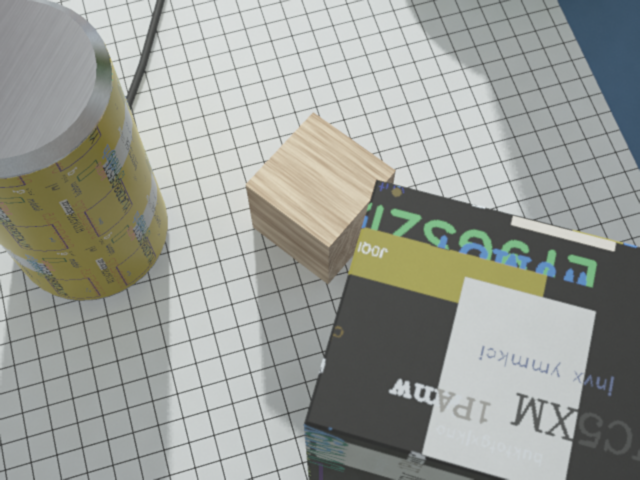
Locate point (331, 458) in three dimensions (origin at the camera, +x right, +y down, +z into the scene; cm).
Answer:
(0.3, 5.7, 24.0)

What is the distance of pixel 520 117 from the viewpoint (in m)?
0.42

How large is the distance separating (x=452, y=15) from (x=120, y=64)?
159mm

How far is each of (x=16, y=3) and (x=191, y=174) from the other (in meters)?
0.13

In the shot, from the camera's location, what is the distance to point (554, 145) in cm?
41.2

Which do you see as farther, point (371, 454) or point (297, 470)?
point (297, 470)

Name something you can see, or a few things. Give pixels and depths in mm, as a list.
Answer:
- block (316, 196): 355 mm

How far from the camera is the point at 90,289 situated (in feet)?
1.21

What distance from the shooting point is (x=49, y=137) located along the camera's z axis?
0.901ft

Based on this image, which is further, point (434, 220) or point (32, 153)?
point (32, 153)

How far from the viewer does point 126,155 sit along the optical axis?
313 millimetres

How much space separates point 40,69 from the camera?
284 millimetres

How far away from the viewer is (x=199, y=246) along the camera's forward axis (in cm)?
39.3

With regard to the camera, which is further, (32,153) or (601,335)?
(32,153)

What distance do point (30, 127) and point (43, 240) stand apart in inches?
2.20

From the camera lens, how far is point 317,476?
0.28 meters

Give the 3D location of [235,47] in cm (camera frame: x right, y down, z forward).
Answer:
(-4.0, -9.1, 43.2)

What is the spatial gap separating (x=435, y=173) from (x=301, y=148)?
0.239 ft
